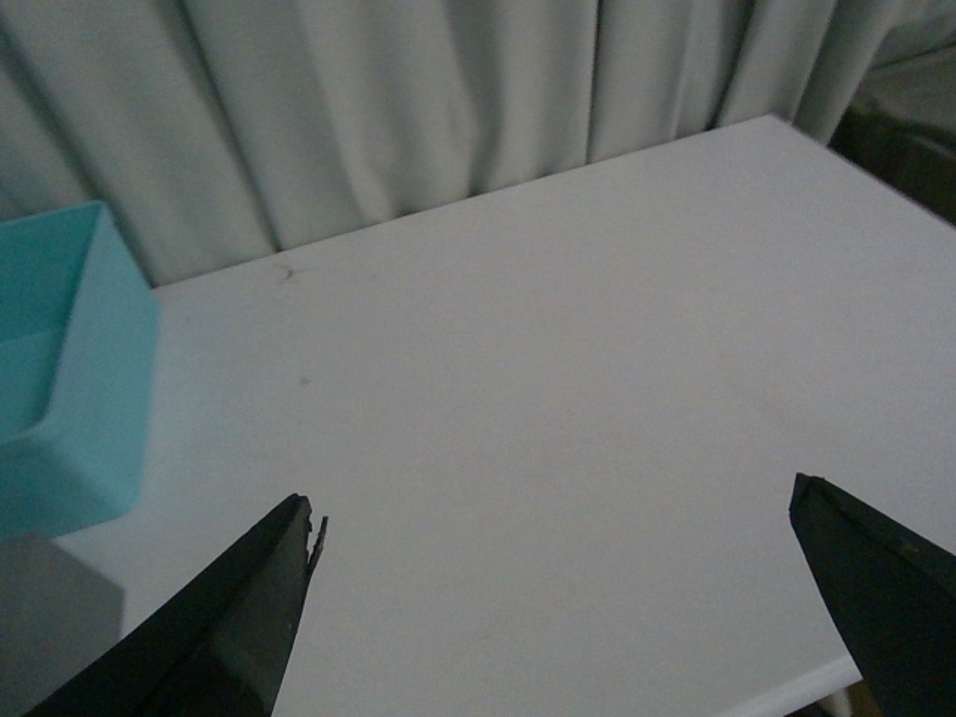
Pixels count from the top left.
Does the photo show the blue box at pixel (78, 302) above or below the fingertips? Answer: The blue box at pixel (78, 302) appears above the fingertips in the photo.
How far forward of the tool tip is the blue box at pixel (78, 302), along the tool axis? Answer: 26.4 centimetres along the approach axis.
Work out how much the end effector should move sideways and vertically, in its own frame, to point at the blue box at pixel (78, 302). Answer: To center the blue box at pixel (78, 302) on the tool axis, the gripper moves 26.0 centimetres left and 8.1 centimetres down.
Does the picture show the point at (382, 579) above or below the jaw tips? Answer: In the picture, the point at (382, 579) is below the jaw tips.
